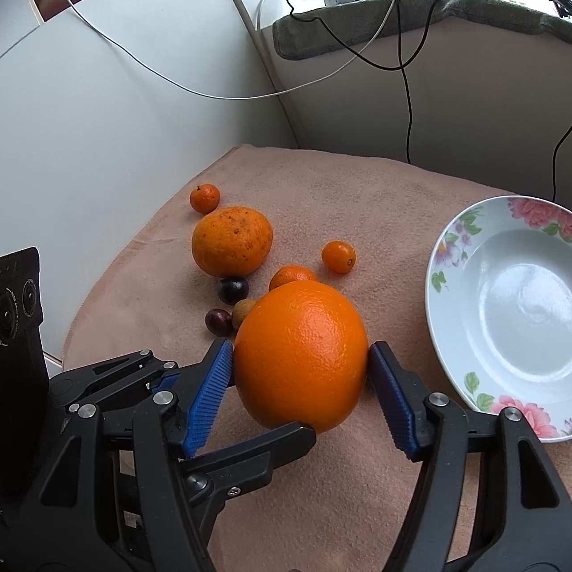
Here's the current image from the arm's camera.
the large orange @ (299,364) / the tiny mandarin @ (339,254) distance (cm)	12.3
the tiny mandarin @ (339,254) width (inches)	1.1
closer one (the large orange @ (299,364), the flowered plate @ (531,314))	large orange
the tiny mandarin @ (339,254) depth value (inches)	8.1
